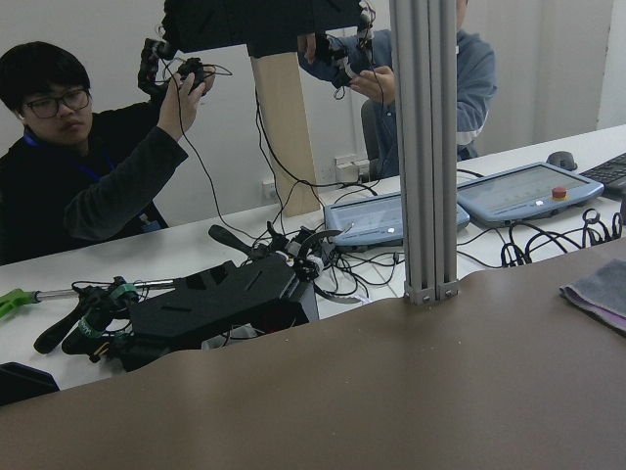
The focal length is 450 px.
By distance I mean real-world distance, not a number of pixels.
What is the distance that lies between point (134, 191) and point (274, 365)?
2.054ft

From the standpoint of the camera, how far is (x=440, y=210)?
553mm

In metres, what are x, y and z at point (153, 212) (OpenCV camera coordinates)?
(-0.461, -0.071, 1.308)

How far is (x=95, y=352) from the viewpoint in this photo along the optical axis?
0.709 m

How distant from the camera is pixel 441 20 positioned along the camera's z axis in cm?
46.1

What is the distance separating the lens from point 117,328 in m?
0.750

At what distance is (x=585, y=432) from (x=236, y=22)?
36.60 inches

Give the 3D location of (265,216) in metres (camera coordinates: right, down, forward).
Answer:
(-0.125, -0.054, 1.186)

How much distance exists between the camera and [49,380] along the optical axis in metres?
0.570

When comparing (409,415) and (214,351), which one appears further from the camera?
(214,351)

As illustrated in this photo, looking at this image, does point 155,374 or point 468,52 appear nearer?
point 155,374

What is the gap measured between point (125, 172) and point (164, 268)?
0.225 meters

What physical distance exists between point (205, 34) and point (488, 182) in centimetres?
74.1

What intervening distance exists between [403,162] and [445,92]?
8.6 cm

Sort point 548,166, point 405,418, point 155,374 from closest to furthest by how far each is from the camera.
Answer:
point 405,418, point 155,374, point 548,166

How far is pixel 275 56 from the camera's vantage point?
1.011 meters

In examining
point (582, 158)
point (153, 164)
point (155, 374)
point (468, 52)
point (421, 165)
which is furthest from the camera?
point (468, 52)

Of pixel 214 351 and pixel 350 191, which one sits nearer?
pixel 214 351

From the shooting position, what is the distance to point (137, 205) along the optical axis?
103.0 cm

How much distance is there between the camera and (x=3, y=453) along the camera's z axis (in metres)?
0.485

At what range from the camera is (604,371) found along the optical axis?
1.555ft

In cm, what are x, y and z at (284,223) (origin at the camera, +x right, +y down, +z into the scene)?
(-7.3, -3.5, 113.5)

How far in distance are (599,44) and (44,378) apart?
2321mm
